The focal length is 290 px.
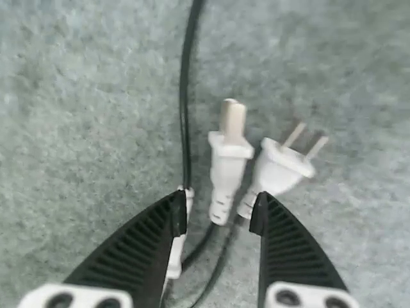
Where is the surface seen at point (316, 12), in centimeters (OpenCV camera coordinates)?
(4.7, -5.8, 12.1)

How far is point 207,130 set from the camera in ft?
0.452

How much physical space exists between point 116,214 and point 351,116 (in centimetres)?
12.5

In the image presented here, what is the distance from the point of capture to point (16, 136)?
13.3cm

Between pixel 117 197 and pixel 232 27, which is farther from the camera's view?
pixel 117 197

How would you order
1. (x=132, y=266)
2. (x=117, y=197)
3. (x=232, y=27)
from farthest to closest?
(x=117, y=197) → (x=232, y=27) → (x=132, y=266)

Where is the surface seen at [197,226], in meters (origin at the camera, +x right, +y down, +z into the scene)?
(-0.003, 0.039, 0.157)

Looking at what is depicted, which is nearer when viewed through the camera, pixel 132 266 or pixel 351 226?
pixel 132 266

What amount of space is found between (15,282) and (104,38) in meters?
0.142

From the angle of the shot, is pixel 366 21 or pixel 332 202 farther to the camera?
pixel 332 202

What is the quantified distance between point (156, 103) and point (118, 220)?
0.064 meters

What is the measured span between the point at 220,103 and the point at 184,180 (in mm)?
42

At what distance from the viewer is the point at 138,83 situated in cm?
12.7

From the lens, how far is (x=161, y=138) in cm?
13.7

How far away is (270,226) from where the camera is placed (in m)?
0.108

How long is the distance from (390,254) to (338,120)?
89 millimetres

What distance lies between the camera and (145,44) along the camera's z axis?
0.122 m

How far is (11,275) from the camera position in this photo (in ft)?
0.530

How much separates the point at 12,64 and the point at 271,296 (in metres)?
0.131

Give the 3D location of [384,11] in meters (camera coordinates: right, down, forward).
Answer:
(0.076, -0.059, 0.121)

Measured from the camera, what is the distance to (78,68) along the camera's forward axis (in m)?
0.124

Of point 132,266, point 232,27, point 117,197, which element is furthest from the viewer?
point 117,197

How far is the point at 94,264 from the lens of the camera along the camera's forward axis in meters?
0.087
